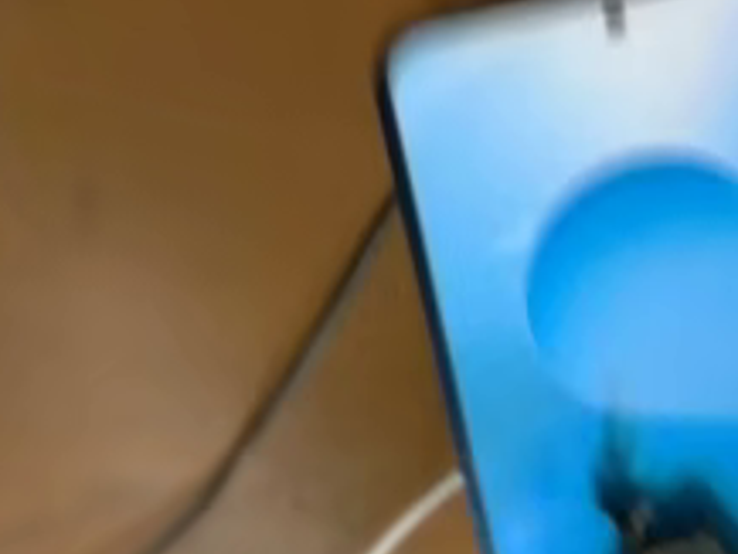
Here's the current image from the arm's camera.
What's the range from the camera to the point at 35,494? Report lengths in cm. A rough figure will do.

About 34 centimetres.

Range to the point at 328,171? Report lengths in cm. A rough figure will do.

It's 32 centimetres away.

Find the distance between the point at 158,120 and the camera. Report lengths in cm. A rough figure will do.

Around 26 centimetres.

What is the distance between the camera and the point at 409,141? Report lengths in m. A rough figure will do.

That's 0.16 metres.

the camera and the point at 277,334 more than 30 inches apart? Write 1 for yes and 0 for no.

0

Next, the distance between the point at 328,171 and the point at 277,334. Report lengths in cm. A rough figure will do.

About 7 centimetres.

